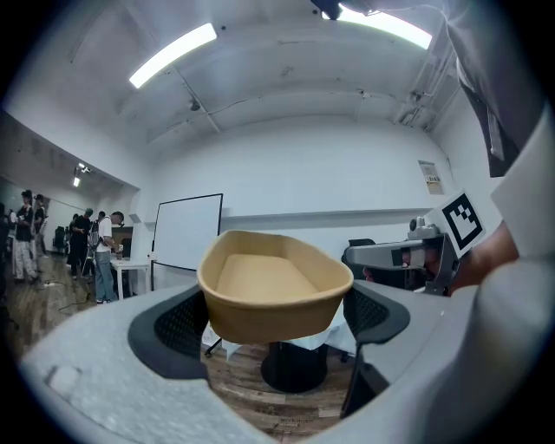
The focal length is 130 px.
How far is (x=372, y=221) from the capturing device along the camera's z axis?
1.412 meters

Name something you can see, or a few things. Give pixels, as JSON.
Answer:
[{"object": "tan food container", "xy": [272, 291]}]

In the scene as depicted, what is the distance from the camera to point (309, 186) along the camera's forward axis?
1.502 m

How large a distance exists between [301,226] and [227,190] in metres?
1.072

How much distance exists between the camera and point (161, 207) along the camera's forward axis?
1599 millimetres

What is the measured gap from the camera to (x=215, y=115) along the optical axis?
169.8 cm

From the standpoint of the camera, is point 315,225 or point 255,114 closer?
point 315,225

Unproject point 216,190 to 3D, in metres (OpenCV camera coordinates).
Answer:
(-0.853, -0.417, 1.691)

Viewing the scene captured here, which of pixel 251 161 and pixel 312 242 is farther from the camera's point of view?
pixel 251 161

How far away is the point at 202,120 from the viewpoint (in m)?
1.734

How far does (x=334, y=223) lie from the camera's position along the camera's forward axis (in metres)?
1.486

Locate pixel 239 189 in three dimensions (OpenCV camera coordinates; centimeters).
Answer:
(-49.4, -40.1, 163.4)

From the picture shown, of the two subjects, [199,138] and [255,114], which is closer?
[255,114]

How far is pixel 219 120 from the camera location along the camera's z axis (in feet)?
5.917

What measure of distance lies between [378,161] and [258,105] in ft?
6.382

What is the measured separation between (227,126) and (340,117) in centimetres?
193.3

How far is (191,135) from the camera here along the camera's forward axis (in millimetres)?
1974

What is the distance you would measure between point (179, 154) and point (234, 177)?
5.070 ft
